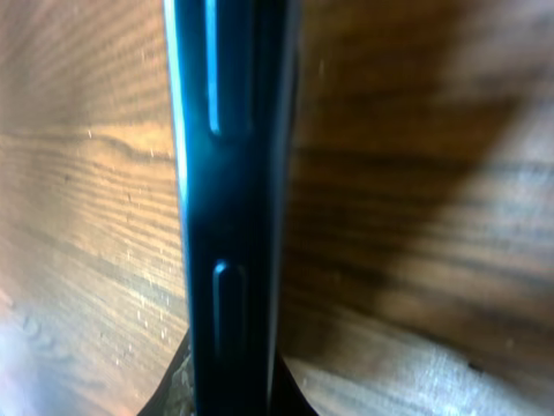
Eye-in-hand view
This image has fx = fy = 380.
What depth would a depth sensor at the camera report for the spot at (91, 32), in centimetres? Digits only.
16.6
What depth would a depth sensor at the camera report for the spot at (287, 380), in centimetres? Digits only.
6.6
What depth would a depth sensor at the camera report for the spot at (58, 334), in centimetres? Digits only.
27.0
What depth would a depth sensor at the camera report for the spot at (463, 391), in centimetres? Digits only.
9.3
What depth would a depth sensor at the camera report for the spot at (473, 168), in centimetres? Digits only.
8.3
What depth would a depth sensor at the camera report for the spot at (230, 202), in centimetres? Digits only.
5.1
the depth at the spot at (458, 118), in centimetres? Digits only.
8.3
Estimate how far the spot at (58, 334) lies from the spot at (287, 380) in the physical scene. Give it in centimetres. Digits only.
27.4
